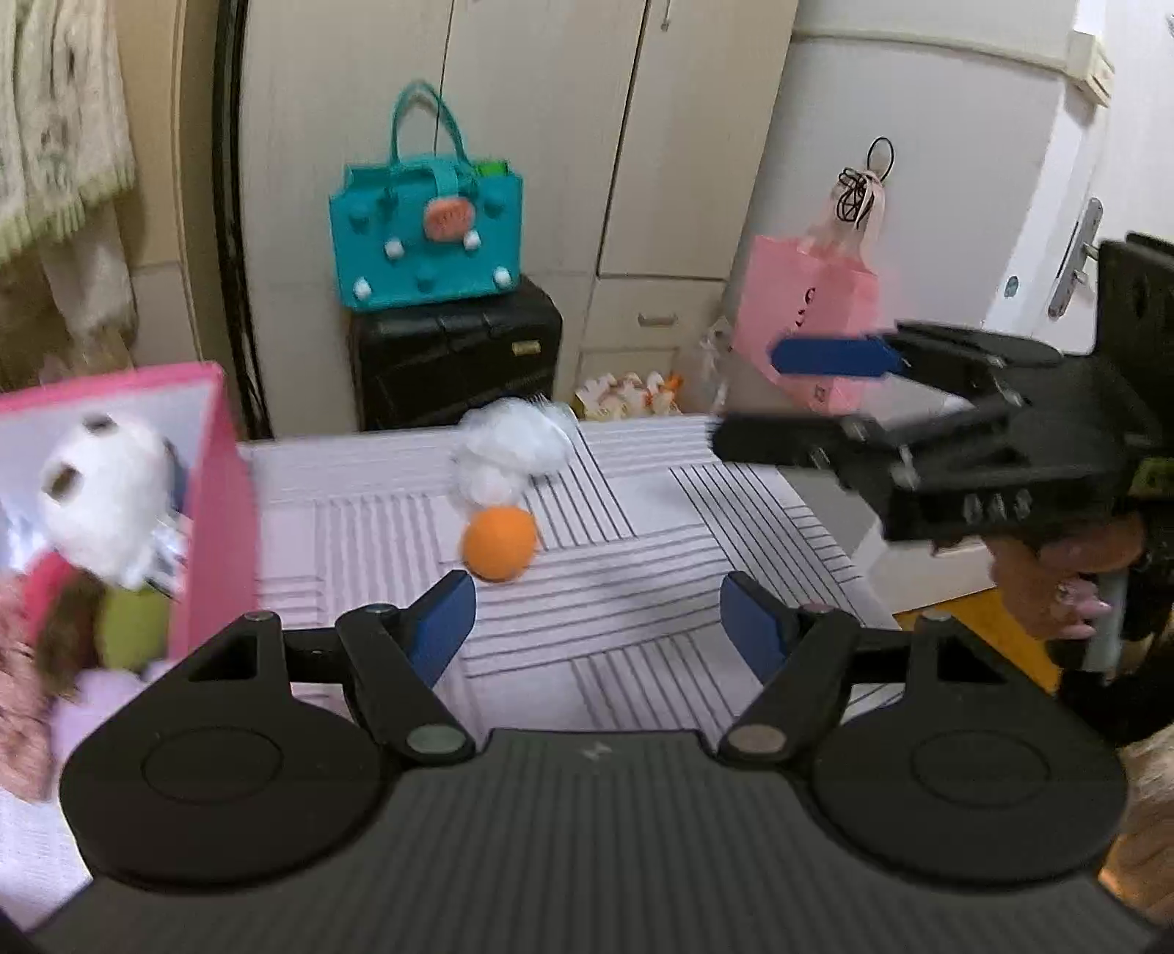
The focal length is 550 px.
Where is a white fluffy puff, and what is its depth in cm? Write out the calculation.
Location: (511, 442)
Opposite edges: (459, 449), (567, 459)
Apparent span = √((567 - 459)² + (459 - 449)²) = 108 px
Real span ≈ 6.7 cm
Distance from the camera = focal length · real span / apparent span = 550 · 6.7 / 108 = 34.1 cm
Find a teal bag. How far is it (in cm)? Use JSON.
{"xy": [422, 230], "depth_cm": 74.9}
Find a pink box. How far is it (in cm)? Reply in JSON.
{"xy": [177, 398], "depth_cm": 22.8}
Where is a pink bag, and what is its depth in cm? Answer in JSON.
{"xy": [817, 282], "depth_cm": 89.0}
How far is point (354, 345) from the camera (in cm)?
80.4
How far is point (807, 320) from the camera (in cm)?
91.6
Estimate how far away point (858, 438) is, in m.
0.14
